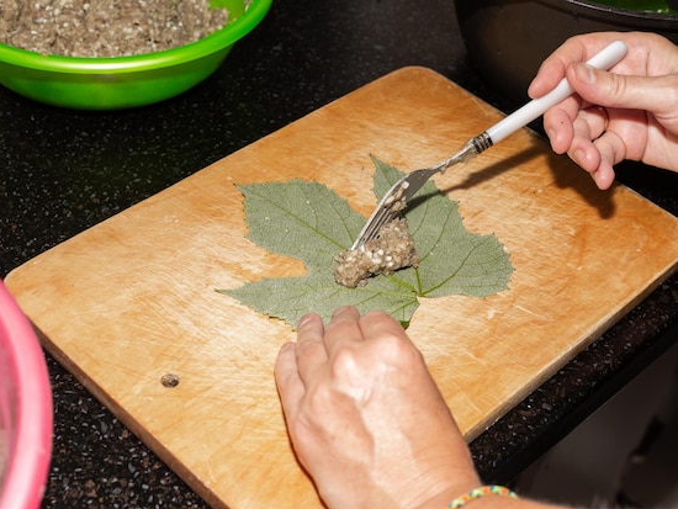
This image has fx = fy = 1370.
Longest visible extent of the green grape leaf on board at pixel (339, 227)?
(1) 7cm
(2) 27cm
(3) 14cm
(3)
How long is the fork please?
(1) 26cm
(2) 9cm
(3) 18cm
(4) 13cm
(3)
The white fork handle — real length?
(1) 6cm
(2) 4cm
(3) 9cm
(4) 13cm
(3)
